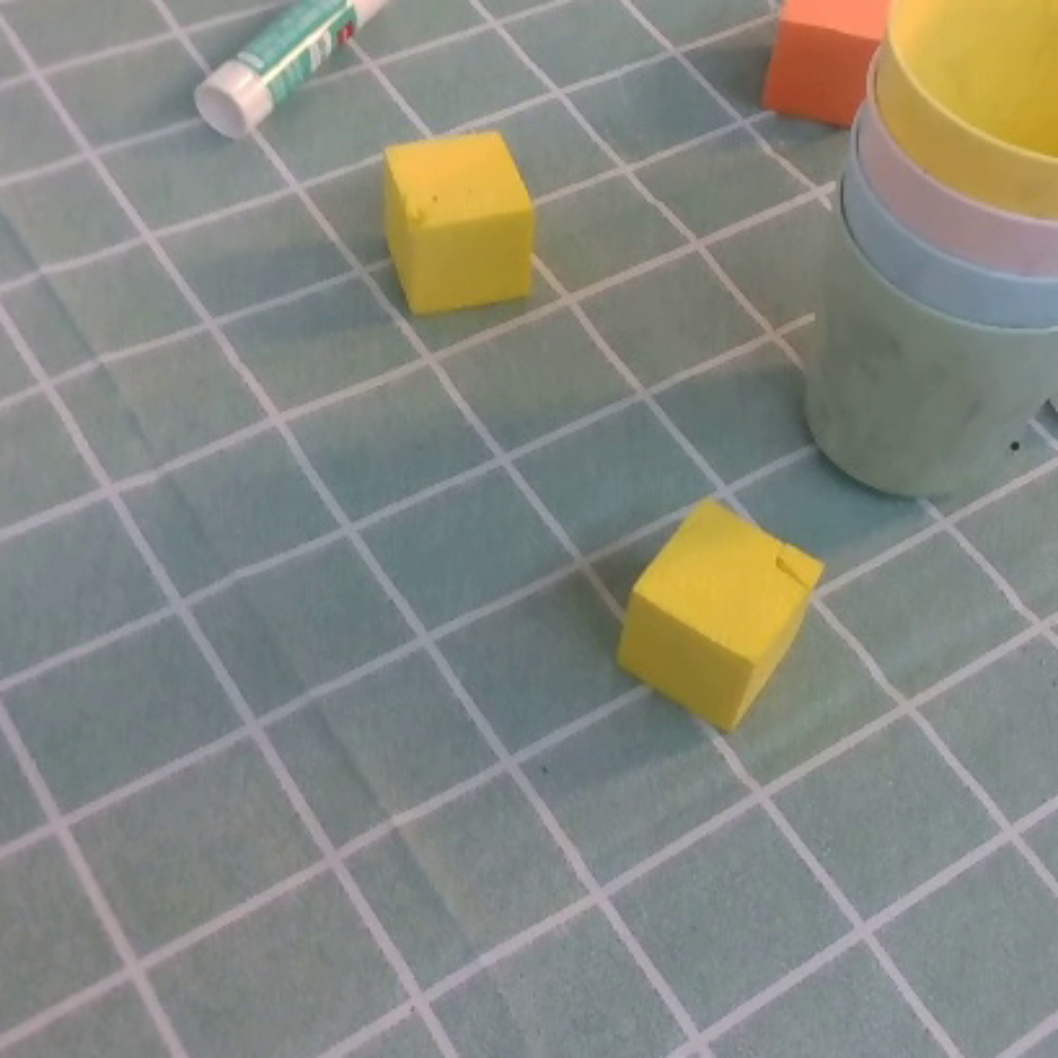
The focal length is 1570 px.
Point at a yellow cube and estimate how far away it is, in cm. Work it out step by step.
Position in the image: (715, 614)
Endpoints: (664, 692), (763, 534)
Span in pixels = √((763 - 664)² + (692 - 534)²) = 186 px
Physical span ≈ 4.6 cm
Distance = focal length × physical span / span in pixels = 1570 × 4.6 / 186 = 38.8 cm
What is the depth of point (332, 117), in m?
0.501
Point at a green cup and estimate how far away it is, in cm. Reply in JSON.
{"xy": [922, 394], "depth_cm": 39.1}
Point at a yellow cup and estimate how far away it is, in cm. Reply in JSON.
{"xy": [1054, 84], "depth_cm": 37.9}
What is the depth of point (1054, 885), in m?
0.381
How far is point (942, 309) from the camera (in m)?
0.364
